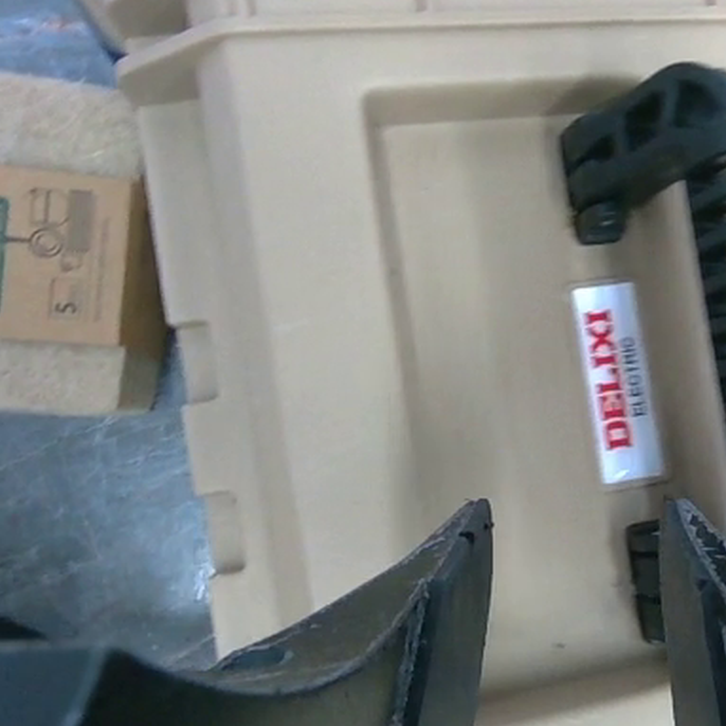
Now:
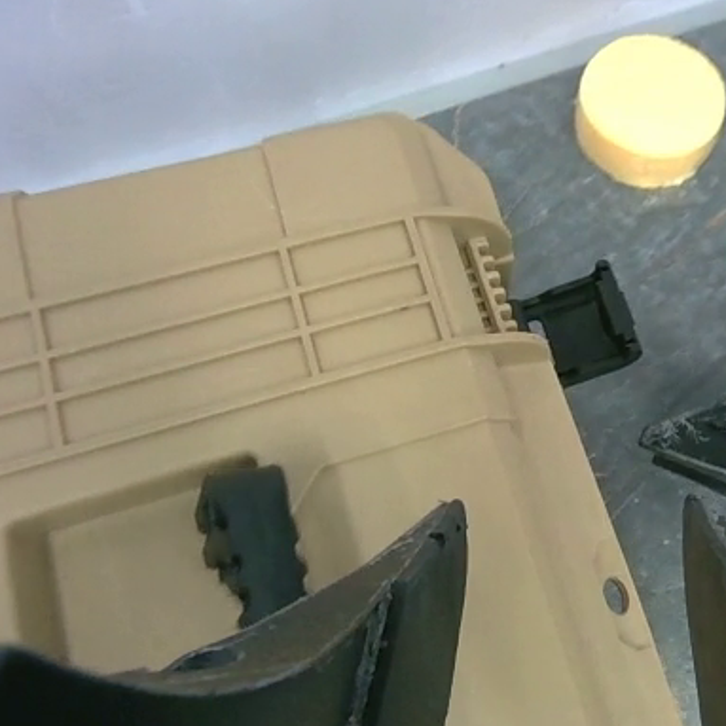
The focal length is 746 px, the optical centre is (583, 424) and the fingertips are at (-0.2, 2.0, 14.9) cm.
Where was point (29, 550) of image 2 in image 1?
[372, 140]
